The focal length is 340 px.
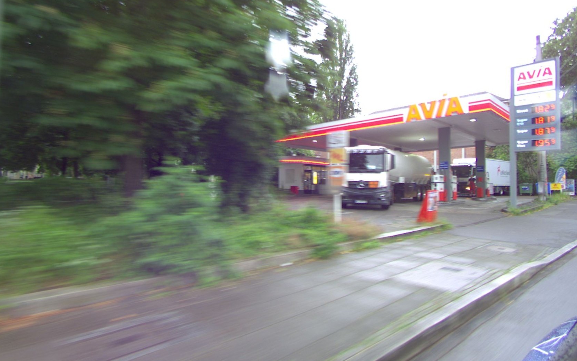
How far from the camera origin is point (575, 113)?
4084cm

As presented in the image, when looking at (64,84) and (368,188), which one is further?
(368,188)

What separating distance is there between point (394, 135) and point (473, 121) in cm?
613

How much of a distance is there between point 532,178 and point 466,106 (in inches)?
1181

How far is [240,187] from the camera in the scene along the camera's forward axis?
9.62 meters

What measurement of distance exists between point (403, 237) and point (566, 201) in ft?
69.7

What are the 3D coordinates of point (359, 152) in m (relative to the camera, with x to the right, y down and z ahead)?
(3.45, -1.33, 16.97)

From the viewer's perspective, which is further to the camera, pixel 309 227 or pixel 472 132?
pixel 472 132

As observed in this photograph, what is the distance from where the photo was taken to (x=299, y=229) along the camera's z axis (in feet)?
22.2

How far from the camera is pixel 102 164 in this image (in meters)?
5.59

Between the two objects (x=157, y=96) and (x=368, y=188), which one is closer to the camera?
(x=157, y=96)

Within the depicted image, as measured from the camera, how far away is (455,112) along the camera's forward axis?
18.6 meters

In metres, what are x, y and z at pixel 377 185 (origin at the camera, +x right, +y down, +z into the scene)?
(4.09, 0.23, 16.16)

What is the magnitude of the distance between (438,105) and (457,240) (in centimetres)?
1295

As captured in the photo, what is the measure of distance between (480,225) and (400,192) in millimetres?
10821

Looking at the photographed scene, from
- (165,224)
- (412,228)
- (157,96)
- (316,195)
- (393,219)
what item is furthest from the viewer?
(393,219)

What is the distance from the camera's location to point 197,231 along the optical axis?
672 centimetres

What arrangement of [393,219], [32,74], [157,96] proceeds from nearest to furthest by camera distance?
1. [157,96]
2. [32,74]
3. [393,219]

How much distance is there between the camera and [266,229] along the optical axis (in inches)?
266

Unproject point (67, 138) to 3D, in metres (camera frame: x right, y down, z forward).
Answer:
(-3.82, -0.69, 5.71)

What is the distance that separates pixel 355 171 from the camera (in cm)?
1661

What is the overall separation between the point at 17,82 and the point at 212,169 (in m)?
5.40

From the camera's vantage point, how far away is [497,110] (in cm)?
1803
